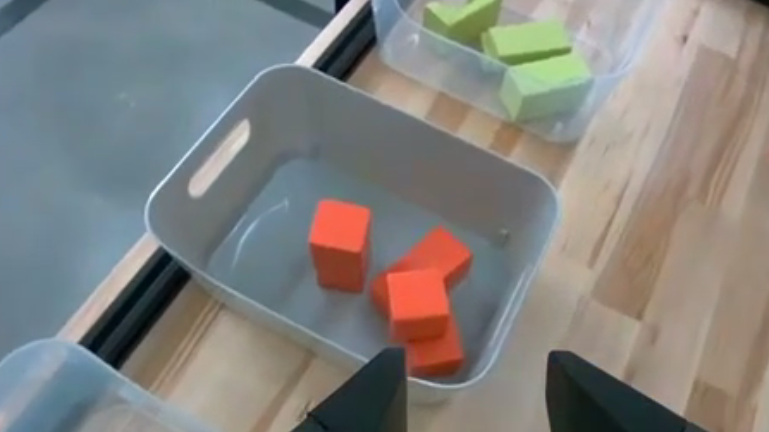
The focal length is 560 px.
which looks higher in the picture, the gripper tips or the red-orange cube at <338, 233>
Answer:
The red-orange cube at <338, 233>.
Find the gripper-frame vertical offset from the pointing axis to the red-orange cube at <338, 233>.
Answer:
Down: 0.024 meters.
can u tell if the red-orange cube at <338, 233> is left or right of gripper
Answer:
Left.
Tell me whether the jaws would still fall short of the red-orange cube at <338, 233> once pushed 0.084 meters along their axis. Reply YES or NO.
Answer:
YES.
